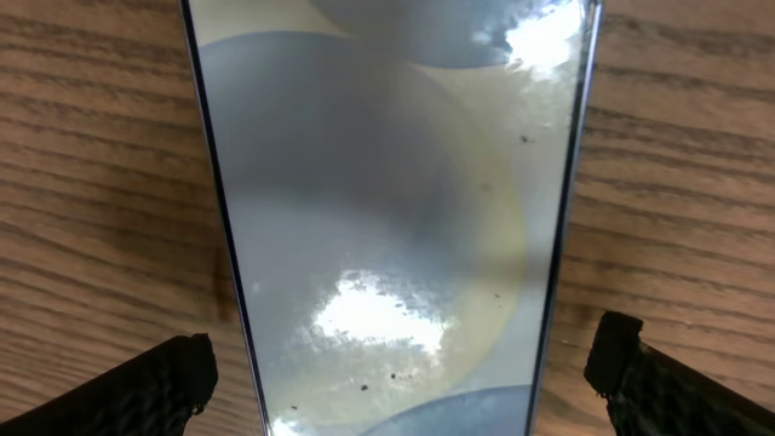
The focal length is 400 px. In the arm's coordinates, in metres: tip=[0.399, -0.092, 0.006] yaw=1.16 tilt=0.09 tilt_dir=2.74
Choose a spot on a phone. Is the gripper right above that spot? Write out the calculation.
Phone: at (391, 107)
Where the gripper would land: (384, 340)
Offset right in the picture: about 0.001 m
Offset up in the picture: about 0.058 m
Picture right, in the arm's axes = (cos(yaw), sin(yaw)) = (cos(1.16), sin(1.16)) = (0.399, 0.917)
Picture up, in the arm's axes = (-sin(yaw), cos(yaw)) = (-0.917, 0.399)
Move = offset right * picture right + offset up * picture up = 0.001 * (0.399, 0.917) + 0.058 * (-0.917, 0.399) = (-0.053, 0.024) m
New position = tip + move = (0.399, -0.092) + (-0.053, 0.024) = (0.346, -0.068) m
Length of the move = sqrt((-0.053)^2 + 0.024^2) = 0.058 m
Lined up (within 0.02 m)? 0.058 >= 0.02, so no
